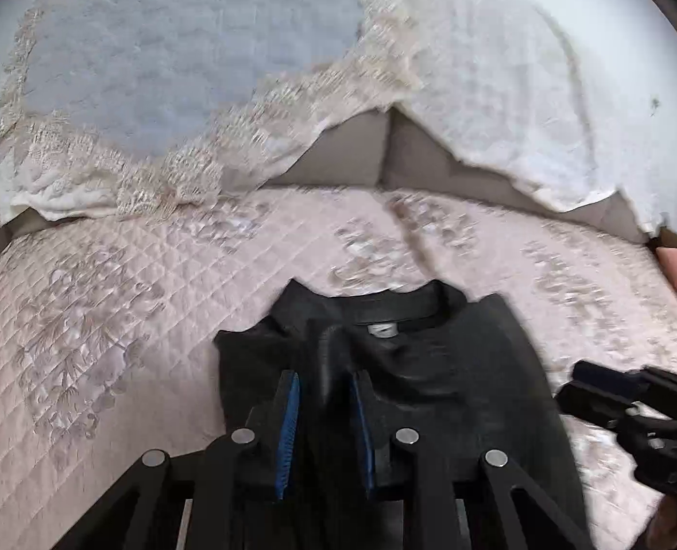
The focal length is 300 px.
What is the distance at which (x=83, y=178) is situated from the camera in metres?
0.283

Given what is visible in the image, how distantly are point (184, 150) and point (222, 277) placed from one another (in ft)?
0.625

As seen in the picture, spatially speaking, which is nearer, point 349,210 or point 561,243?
point 349,210

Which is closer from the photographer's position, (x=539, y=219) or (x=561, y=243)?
(x=561, y=243)

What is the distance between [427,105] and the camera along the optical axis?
40.2 centimetres

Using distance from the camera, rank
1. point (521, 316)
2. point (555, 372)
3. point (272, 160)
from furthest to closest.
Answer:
point (272, 160), point (521, 316), point (555, 372)

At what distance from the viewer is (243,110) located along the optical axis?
1.053 ft

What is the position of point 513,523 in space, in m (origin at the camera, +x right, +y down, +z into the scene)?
(0.039, 0.051, 0.038)

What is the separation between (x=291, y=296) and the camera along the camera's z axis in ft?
0.747

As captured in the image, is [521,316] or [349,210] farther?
[349,210]

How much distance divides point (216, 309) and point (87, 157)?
0.314 meters

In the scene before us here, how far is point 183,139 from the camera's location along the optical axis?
313mm

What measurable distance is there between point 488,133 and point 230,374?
507 millimetres

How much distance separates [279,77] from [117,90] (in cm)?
22.5

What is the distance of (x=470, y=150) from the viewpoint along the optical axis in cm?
42.8

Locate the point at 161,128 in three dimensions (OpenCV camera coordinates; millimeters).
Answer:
(-221, -194, 298)

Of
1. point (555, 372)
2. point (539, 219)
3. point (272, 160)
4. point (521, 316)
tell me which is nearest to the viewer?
point (555, 372)

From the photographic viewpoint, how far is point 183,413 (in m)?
0.161

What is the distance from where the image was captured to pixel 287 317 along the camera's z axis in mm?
216

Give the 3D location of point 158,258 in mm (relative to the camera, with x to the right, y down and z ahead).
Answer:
(-189, -21, 273)

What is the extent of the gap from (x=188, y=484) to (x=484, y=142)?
1.779ft

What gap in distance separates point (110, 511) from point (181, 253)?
28.6 cm

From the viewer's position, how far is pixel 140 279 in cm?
24.8
